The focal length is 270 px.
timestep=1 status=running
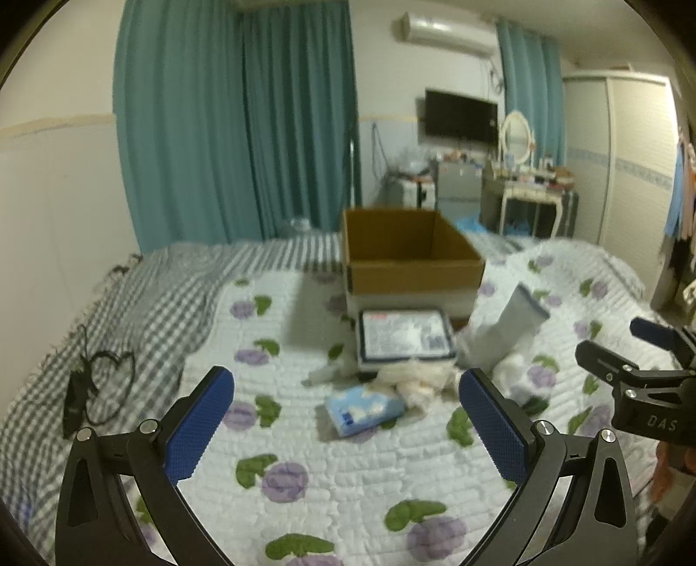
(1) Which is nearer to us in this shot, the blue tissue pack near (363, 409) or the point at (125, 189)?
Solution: blue tissue pack near (363, 409)
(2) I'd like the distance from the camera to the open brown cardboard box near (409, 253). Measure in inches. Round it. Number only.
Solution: 21
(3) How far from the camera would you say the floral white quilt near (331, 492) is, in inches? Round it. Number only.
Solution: 7
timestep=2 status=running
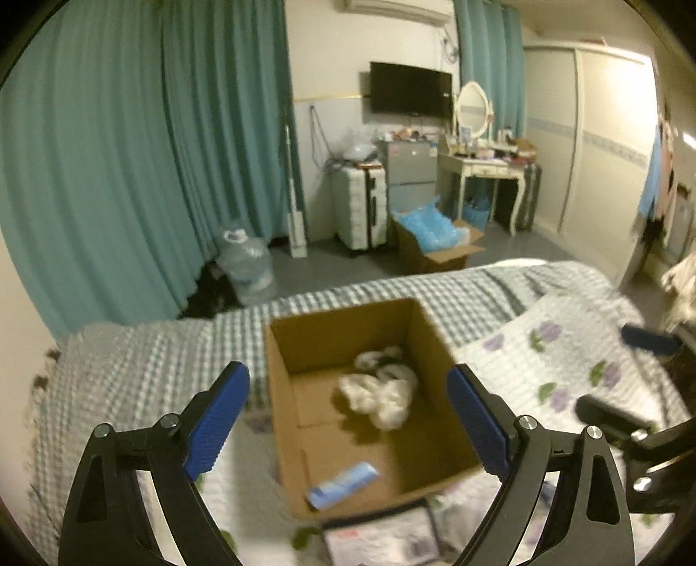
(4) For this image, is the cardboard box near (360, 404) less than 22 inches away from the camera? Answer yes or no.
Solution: Yes
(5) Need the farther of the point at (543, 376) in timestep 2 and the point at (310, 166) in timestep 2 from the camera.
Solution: point at (310, 166) in timestep 2
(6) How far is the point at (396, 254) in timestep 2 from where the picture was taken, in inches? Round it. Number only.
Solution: 74
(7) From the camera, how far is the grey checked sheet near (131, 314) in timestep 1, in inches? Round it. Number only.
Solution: 17
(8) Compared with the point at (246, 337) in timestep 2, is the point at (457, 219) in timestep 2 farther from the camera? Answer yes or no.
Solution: Yes
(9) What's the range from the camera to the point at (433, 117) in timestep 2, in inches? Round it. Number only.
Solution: 69
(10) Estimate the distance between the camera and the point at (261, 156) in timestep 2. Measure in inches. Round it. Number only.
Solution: 68
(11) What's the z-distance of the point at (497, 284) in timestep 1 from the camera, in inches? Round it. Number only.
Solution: 17
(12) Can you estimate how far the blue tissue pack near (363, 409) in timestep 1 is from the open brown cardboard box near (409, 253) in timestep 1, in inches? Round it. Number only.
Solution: 14
